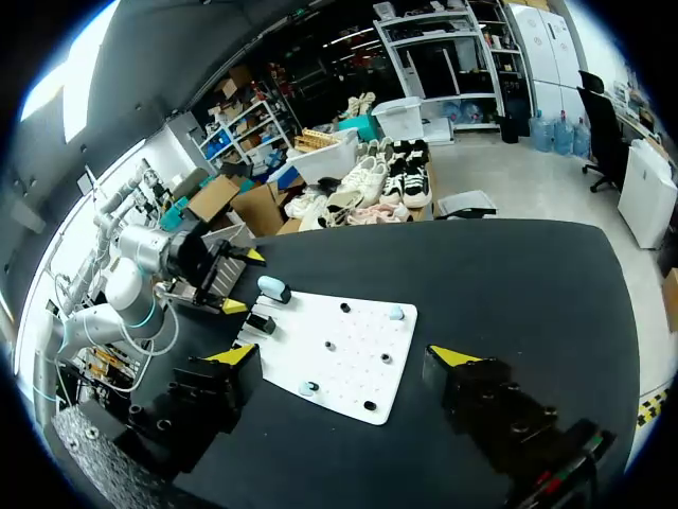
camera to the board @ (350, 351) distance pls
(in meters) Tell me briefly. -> Estimated at 0.27 m.
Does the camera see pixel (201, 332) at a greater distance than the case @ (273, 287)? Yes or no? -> Yes.
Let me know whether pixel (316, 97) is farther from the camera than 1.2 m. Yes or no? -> Yes.
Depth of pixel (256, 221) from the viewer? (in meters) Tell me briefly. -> Around 1.69 m.
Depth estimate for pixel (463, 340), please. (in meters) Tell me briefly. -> About 0.23 m from the camera.
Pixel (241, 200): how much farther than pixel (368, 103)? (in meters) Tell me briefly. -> Pixel (241, 200) sits 0.37 m further back.
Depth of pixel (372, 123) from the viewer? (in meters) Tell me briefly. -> The depth is 1.24 m.
